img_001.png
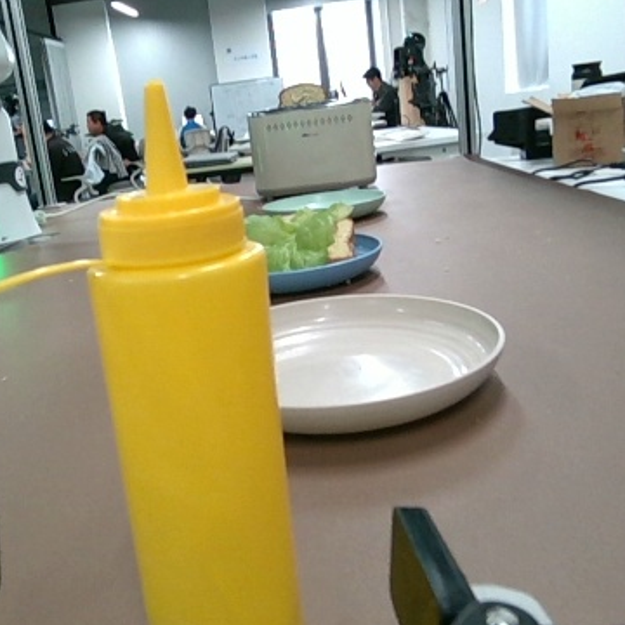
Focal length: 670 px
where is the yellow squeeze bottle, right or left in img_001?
Left.
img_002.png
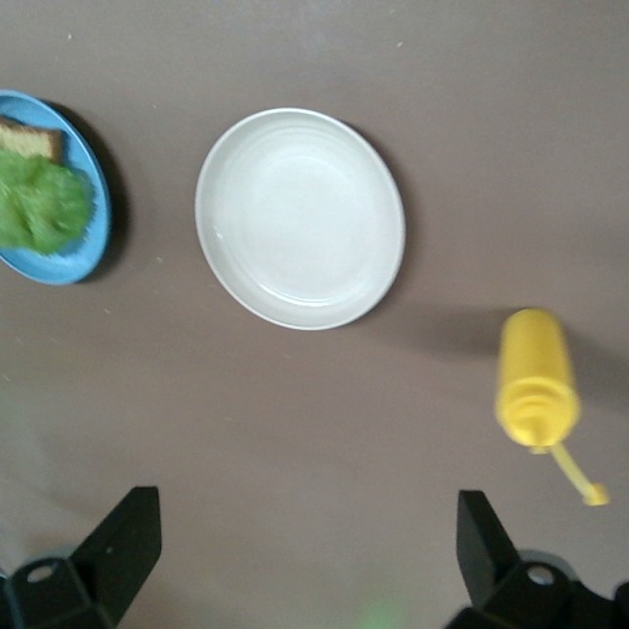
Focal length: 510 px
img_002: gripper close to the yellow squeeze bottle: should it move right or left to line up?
Right.
